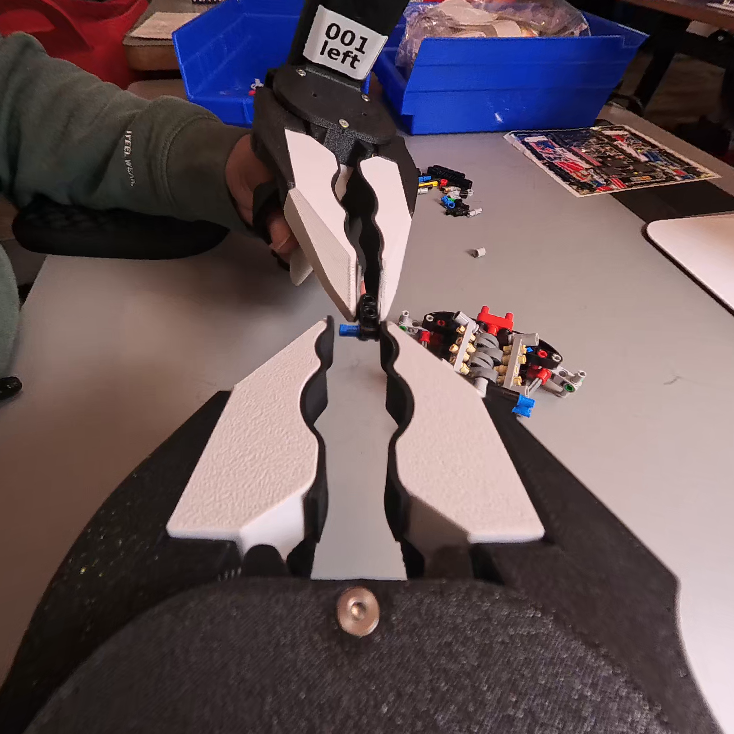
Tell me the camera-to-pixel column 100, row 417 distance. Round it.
21 cm
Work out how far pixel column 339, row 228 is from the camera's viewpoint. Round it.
16 cm
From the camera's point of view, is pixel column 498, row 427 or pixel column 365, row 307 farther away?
pixel column 365, row 307
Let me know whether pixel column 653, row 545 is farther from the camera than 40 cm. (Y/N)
N
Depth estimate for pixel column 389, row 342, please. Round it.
12 cm
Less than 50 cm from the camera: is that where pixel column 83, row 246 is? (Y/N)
Y
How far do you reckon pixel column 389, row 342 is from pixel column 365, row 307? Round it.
3 cm
